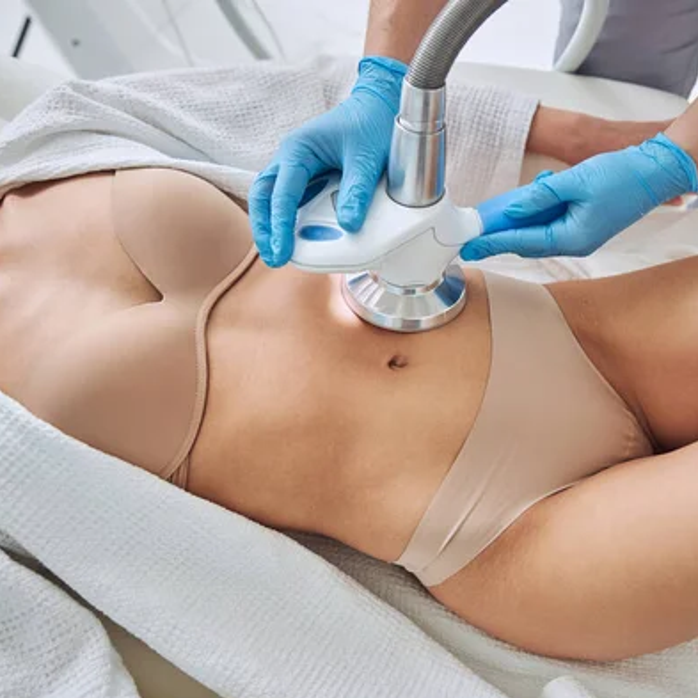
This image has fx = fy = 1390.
Along the camera's viewing axis, the massage handpiece located at column 396, row 254 is 96.4cm out.
